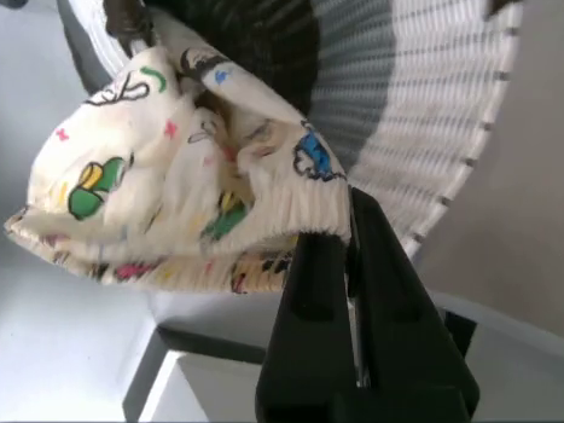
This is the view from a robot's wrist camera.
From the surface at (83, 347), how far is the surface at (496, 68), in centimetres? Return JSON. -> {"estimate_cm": 68.7}
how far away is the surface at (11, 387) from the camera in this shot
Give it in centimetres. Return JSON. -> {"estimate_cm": 60.7}
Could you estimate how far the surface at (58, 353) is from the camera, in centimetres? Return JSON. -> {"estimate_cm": 62.6}
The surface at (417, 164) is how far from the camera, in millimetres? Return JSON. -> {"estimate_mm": 365}
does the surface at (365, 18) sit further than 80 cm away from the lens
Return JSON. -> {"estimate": false}
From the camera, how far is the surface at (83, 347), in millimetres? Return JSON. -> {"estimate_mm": 642}
